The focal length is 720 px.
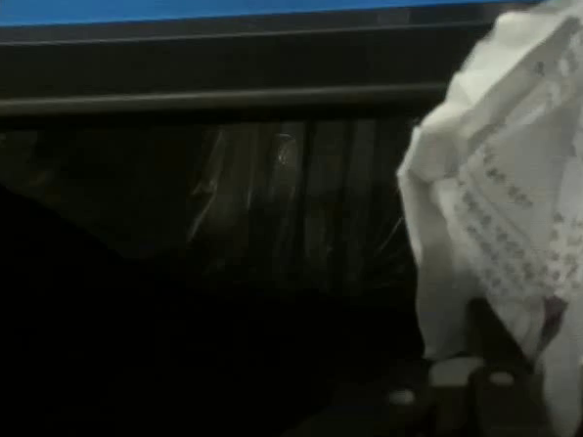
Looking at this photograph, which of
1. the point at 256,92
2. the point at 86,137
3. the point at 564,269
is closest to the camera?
the point at 564,269

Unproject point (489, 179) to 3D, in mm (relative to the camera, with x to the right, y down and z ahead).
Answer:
(42, -8, 149)

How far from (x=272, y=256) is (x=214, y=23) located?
0.38 meters

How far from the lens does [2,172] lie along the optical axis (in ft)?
1.09

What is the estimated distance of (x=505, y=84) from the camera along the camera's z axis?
0.15 meters

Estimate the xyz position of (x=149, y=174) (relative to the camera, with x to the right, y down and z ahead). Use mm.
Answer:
(-80, -25, 426)

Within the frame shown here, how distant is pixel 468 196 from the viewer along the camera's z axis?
15.2cm

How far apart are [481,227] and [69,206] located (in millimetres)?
274

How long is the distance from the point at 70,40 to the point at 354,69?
84 mm

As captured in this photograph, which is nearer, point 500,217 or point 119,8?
point 500,217

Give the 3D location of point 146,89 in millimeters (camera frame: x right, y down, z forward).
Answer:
(-40, -36, 210)

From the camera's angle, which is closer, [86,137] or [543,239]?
[543,239]

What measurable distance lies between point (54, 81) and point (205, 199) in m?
0.29

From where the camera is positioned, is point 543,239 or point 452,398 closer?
point 452,398

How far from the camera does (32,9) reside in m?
0.23

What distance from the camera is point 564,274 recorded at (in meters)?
0.14

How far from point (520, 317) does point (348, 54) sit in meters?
0.09

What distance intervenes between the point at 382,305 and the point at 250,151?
15.8cm

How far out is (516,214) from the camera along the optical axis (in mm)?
146

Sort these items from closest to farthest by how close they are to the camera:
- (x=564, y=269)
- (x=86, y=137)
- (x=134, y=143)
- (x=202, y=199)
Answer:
1. (x=564, y=269)
2. (x=86, y=137)
3. (x=134, y=143)
4. (x=202, y=199)

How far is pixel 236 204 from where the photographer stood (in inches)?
21.36

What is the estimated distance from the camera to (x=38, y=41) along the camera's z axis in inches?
8.74

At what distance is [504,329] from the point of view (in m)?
0.14
